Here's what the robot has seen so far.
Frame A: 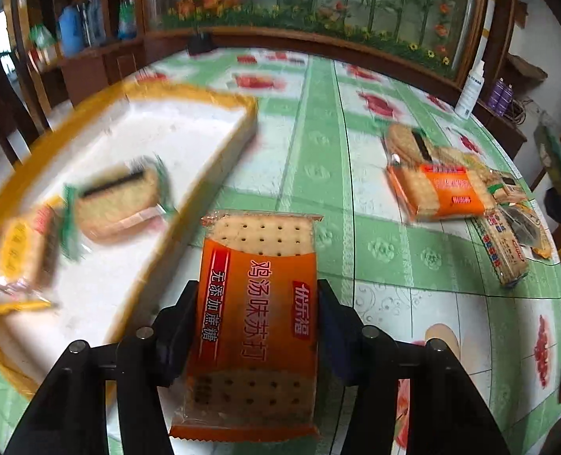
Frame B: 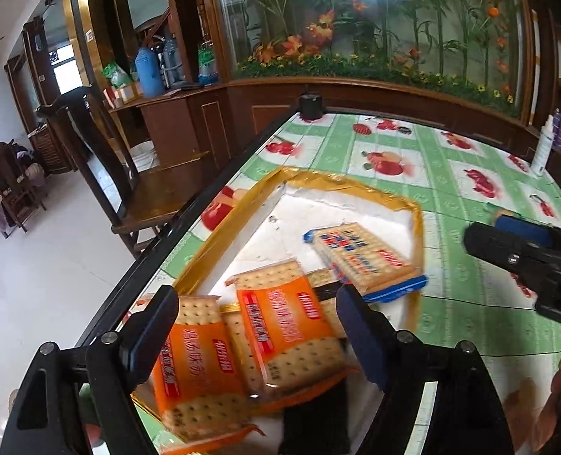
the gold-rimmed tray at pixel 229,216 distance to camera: 237 millimetres
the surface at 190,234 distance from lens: 274 millimetres
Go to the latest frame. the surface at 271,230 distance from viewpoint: 283 millimetres
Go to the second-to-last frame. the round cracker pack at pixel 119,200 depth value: 147 millimetres
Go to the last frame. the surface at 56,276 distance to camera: 1152 millimetres
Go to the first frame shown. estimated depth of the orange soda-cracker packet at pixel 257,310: 98 millimetres
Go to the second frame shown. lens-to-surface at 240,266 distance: 249 millimetres
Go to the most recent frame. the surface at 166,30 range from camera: 1144 millimetres
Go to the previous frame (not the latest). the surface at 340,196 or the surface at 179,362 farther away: The surface at 340,196
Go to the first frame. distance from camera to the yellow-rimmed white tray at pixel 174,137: 222 millimetres
